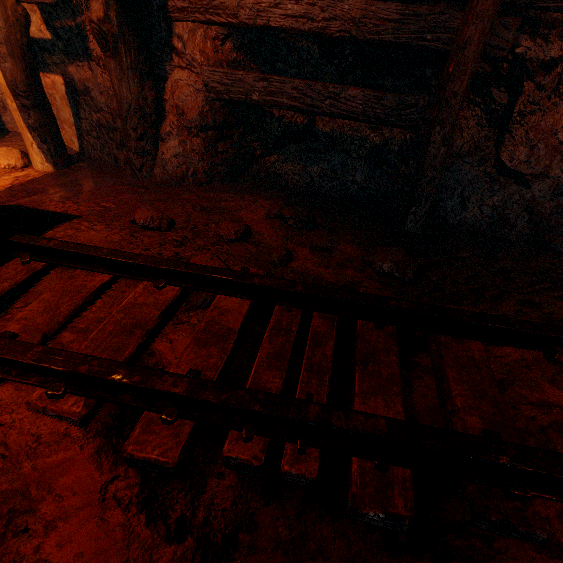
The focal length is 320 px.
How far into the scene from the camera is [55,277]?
6.28 ft

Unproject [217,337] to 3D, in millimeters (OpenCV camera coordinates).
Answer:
(-295, 266, 1501)

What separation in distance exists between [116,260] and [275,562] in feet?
5.20

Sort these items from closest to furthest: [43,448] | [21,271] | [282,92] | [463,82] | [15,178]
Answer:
[43,448] → [21,271] → [463,82] → [282,92] → [15,178]

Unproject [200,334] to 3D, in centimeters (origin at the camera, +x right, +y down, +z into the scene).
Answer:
(-38, 25, 151)

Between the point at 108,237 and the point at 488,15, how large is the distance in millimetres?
2885

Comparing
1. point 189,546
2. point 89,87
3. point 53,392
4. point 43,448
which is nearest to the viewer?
point 189,546

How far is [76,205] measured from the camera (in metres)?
2.69

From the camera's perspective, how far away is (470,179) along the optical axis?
2.99 m

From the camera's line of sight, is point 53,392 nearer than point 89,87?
Yes

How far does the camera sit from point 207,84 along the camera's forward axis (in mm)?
2934

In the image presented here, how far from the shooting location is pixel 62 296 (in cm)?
168

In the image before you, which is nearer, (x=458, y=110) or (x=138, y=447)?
(x=138, y=447)

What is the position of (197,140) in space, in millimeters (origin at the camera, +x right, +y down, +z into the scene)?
(-777, -1310, 3092)

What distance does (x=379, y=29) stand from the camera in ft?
8.05

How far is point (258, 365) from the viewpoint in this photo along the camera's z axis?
138 cm

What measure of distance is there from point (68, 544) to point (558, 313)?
2539mm

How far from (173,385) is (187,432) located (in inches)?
6.8

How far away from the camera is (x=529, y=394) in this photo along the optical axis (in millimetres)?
1300

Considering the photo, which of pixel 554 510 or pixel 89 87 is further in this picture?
pixel 89 87

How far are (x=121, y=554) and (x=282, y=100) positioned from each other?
10.2ft

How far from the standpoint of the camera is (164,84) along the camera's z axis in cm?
301

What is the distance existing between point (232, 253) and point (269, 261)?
28 centimetres
